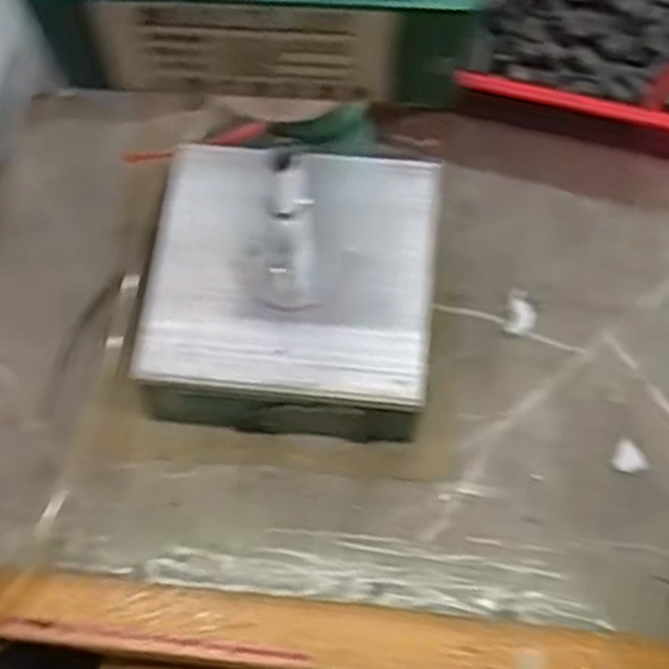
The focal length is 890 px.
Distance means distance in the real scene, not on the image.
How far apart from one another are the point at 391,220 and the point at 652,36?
0.185m

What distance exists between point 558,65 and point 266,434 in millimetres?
247

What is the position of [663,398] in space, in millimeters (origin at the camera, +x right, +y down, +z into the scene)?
(152, 30, 416)

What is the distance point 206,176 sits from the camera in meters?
0.402

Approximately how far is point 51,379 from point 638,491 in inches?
10.55

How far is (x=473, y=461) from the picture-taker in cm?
41.0

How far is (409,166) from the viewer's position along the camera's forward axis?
0.416 m

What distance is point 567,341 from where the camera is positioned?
43.3cm

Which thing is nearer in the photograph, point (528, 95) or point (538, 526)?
point (538, 526)

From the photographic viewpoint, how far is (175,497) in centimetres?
39.6

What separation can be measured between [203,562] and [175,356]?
92mm

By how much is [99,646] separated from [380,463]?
145mm

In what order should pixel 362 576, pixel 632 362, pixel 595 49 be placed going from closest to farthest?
1. pixel 362 576
2. pixel 632 362
3. pixel 595 49

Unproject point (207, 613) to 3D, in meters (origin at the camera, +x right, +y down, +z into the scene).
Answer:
(-0.052, 0.115, 0.361)

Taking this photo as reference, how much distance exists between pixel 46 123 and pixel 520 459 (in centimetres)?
30.6

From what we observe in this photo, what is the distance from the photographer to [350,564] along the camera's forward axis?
0.388 meters

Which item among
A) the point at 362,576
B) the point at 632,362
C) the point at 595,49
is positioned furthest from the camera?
the point at 595,49

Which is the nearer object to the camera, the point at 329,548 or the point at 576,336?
the point at 329,548

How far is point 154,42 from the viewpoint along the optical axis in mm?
196

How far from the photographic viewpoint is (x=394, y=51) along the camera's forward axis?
0.195m

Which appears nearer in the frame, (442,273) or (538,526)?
(538,526)

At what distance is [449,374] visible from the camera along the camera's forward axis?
42.5 cm

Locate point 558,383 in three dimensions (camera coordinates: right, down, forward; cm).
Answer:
(10.6, 2.3, 42.4)
